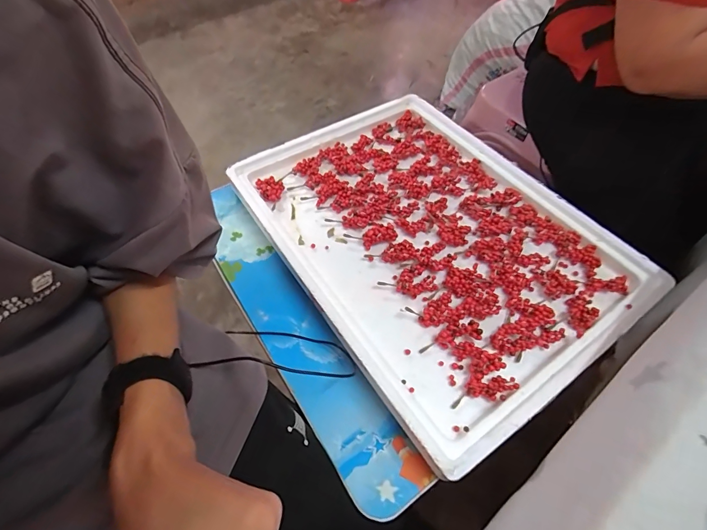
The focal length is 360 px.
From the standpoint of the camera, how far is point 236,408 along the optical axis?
0.419m

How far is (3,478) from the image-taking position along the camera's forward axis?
28.4 cm

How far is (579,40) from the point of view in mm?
620

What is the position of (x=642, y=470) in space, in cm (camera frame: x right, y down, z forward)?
(20.5, 14.6, 25.7)

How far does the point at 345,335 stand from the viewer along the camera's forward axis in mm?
469

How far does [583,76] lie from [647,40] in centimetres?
14.8

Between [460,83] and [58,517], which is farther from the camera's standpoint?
[460,83]

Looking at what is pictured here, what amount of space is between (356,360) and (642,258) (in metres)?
0.469

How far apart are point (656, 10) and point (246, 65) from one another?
183.8 centimetres

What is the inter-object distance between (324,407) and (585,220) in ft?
1.688

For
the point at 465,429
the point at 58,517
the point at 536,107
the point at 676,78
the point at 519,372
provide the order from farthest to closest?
the point at 536,107 > the point at 676,78 > the point at 519,372 > the point at 465,429 > the point at 58,517

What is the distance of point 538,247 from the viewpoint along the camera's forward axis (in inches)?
23.89

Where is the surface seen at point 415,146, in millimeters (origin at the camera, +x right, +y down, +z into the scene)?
(128, -243, 738)

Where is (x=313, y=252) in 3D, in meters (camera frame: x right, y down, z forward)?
(-0.066, -0.021, 0.587)

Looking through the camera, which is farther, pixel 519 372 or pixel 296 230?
pixel 296 230

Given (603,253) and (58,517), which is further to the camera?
(603,253)

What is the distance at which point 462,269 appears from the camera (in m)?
0.554

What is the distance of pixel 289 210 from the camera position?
2.096ft

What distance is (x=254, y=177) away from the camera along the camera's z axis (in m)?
0.655

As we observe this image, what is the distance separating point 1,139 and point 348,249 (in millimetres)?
450

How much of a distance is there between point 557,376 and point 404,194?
1.220 ft

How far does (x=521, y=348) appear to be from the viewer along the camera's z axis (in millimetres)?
485

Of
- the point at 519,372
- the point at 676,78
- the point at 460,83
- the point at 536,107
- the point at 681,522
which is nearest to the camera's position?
the point at 681,522
